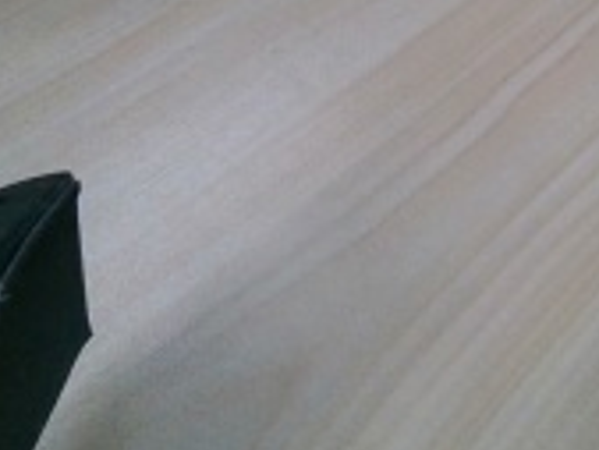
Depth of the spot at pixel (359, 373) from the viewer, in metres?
roughly 0.144 m
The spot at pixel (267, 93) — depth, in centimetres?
roughly 16.4 cm
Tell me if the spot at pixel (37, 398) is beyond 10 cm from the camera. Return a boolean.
false
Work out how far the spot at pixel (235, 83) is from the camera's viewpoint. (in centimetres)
roughly 16.4 cm
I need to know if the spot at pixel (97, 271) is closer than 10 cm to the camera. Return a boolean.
false
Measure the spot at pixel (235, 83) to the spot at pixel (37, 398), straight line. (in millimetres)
roughly 95 mm
